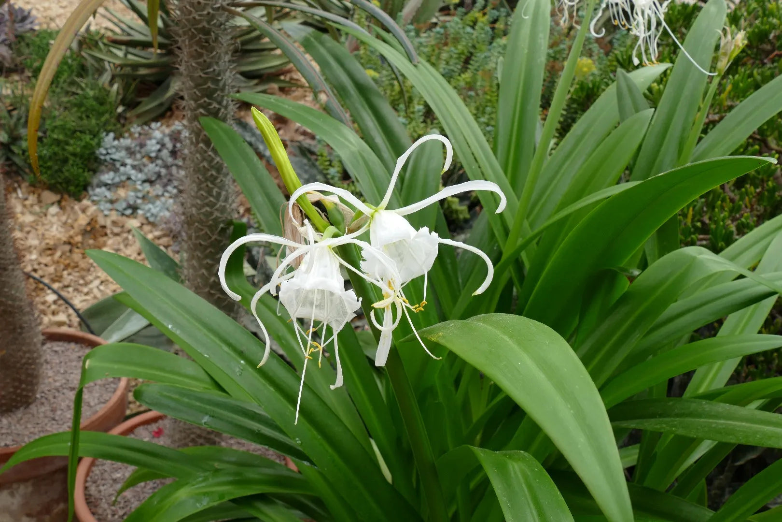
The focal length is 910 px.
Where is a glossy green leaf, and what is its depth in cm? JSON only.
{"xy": [622, 234], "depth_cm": 65.3}
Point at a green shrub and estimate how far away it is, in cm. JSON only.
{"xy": [66, 116], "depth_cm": 148.4}
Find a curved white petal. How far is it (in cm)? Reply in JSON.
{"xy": [453, 192], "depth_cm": 51.0}
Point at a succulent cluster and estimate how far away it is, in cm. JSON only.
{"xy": [139, 171], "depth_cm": 150.3}
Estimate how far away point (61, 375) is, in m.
1.058
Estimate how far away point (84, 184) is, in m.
1.481
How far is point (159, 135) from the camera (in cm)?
151.7
